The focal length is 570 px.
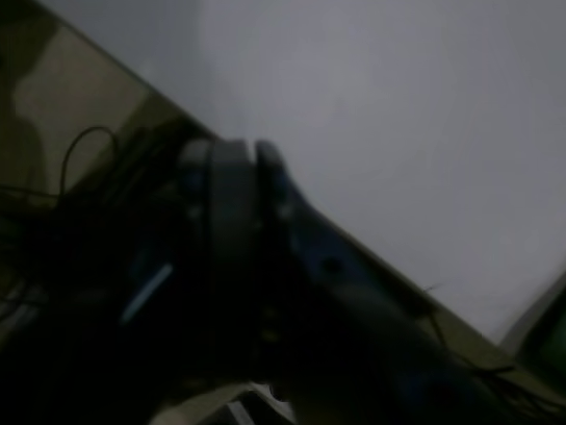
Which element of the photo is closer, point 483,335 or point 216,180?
point 216,180

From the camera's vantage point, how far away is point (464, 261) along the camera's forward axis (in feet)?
0.772

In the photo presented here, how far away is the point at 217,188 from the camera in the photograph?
10.0 centimetres

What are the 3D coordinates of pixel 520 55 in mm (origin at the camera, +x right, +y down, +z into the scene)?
(100, -67, 252)

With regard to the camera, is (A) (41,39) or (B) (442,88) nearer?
(B) (442,88)

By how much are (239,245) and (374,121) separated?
0.538 ft

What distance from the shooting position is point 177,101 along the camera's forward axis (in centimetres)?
24.8

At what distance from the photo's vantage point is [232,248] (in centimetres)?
9.5

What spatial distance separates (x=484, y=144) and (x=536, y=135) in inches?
0.84

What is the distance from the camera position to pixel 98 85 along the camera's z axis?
41.60 inches

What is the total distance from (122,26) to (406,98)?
13.2 cm

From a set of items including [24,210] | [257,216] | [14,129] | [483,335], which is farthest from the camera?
[14,129]

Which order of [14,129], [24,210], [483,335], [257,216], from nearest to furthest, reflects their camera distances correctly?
1. [257,216]
2. [483,335]
3. [24,210]
4. [14,129]

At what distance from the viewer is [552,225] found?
238 millimetres

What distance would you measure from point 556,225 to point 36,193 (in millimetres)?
961

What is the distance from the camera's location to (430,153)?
24.4cm

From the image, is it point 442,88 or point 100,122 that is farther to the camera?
point 100,122

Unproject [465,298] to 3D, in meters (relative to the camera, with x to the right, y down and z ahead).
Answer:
(0.071, 0.034, 0.232)

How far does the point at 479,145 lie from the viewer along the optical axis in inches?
9.63

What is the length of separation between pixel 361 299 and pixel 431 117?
18.5 cm

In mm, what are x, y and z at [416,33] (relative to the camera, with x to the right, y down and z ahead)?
(58, -78, 254)

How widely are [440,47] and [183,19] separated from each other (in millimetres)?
115

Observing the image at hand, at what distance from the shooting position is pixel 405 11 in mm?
257
